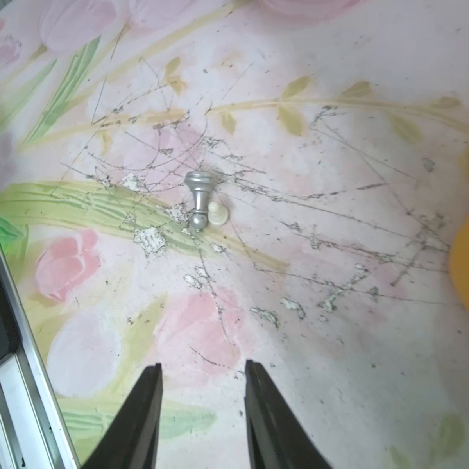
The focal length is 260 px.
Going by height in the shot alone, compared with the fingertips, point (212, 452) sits lower.
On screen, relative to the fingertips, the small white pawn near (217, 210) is higher.
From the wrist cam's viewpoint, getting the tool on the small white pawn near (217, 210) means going up.
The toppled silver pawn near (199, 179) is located 5in from the end effector's fingertips.
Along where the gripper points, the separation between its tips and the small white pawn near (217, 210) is 5in.
